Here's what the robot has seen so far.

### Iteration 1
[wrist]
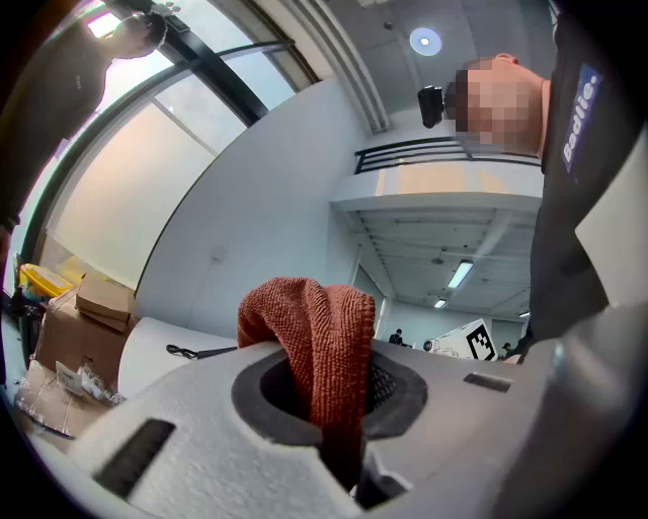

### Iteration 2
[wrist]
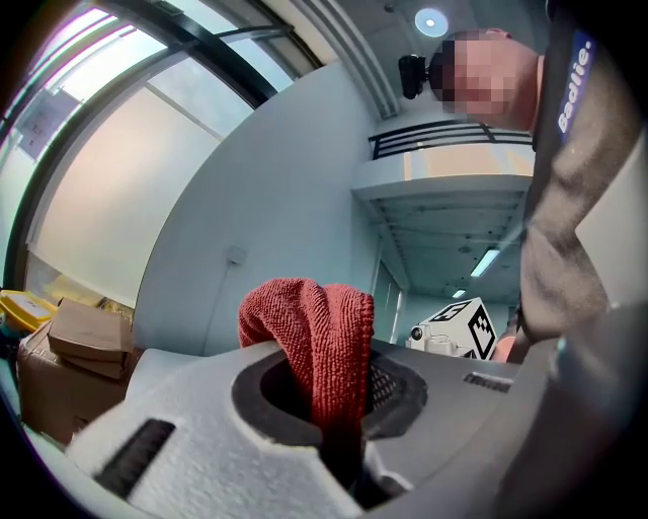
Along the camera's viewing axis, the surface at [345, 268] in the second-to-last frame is 2.3 m out.
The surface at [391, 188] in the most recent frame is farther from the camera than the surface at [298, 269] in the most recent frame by 0.3 m.
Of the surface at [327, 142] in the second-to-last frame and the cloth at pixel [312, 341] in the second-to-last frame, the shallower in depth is the cloth at pixel [312, 341] in the second-to-last frame.
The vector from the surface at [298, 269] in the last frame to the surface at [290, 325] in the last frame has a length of 1.0 m.
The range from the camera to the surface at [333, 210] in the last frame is 1.3 m.
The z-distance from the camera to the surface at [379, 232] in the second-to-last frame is 2.4 m.
